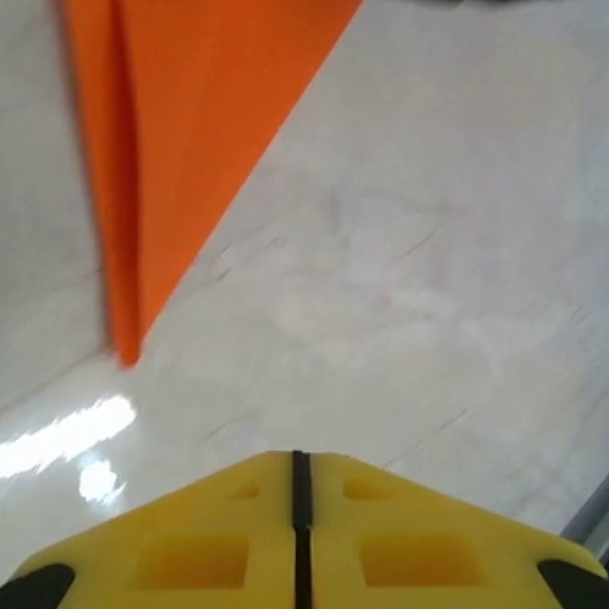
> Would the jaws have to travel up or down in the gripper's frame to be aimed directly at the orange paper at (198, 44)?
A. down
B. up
B. up
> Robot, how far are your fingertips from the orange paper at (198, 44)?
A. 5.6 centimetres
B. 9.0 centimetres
B. 9.0 centimetres
